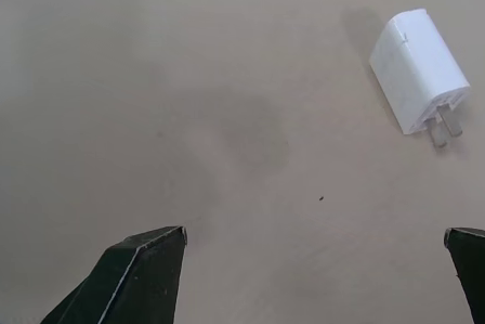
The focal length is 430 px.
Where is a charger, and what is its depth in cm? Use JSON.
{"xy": [418, 70], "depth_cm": 17.4}
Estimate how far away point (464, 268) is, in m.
0.094
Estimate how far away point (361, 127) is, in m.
0.197
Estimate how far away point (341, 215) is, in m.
0.181
